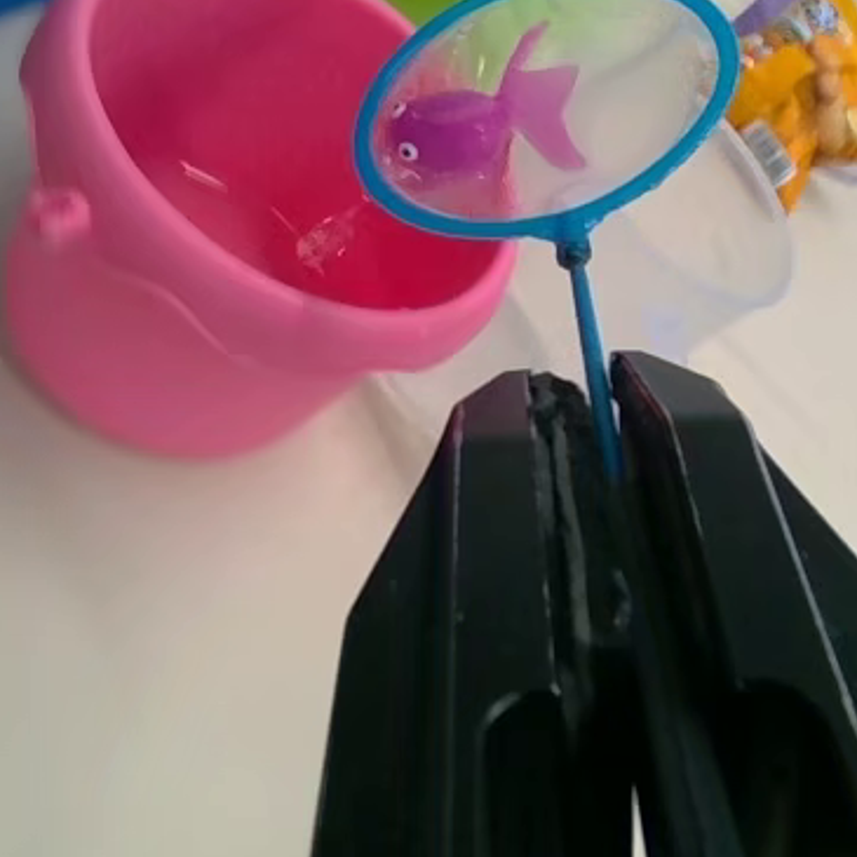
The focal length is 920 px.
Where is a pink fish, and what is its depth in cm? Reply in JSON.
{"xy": [442, 139], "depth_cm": 18.7}
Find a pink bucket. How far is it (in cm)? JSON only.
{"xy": [207, 275], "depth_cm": 17.4}
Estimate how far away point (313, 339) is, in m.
0.184
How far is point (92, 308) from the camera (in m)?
0.195
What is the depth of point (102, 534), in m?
0.216
